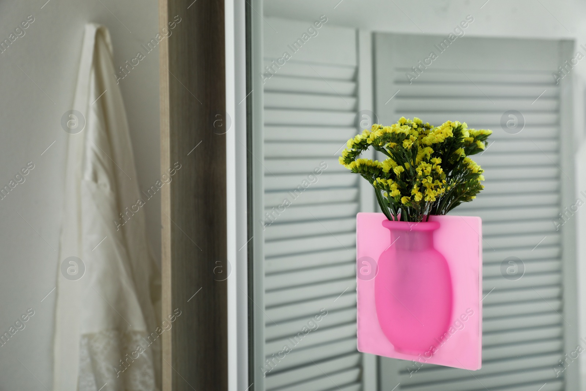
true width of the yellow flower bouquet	15.3 cm
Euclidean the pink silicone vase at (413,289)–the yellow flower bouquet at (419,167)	13.5 cm
